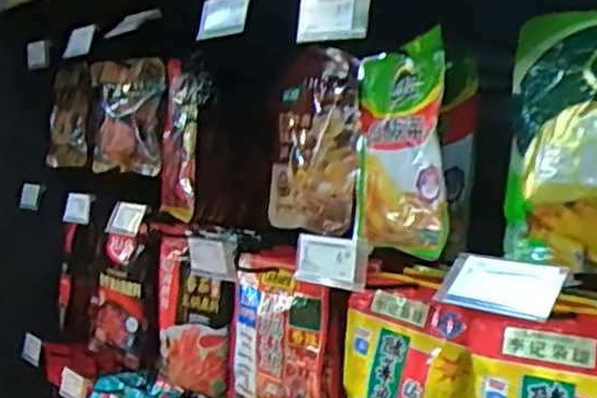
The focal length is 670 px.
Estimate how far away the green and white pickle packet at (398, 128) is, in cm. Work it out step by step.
Opposite edges: (425, 32), (431, 260)
True size ≈ 21.6 cm
Size in the image = √((431 − 425)² + (260 − 32)²) = 228 px
Distance = focal length × true size / size in the image = 670 × 21.6 / 228 = 63.5 cm
